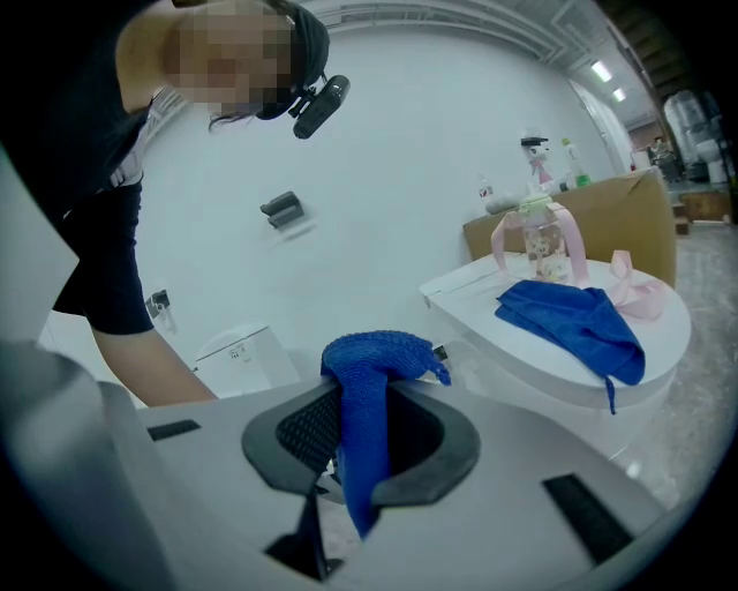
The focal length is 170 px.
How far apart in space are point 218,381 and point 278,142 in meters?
1.22

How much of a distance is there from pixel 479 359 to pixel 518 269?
303mm

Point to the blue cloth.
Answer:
[371,361]

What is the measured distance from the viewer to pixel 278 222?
757 mm

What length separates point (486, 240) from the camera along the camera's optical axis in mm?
682

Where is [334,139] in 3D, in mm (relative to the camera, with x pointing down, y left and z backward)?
(-800, 167, -739)

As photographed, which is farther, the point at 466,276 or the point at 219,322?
the point at 219,322

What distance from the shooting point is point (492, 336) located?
248 mm

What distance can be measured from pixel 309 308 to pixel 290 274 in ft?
0.66

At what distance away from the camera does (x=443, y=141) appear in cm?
75.8

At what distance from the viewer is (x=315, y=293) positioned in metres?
0.85

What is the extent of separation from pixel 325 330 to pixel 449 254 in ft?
2.49

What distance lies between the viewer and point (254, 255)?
0.81 metres

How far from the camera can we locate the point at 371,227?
2.675 ft

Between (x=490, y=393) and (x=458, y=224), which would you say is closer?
(x=490, y=393)

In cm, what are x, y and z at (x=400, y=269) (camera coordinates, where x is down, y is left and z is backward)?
(-10.5, -16.9, -85.1)

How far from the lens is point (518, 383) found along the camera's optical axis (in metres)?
0.20
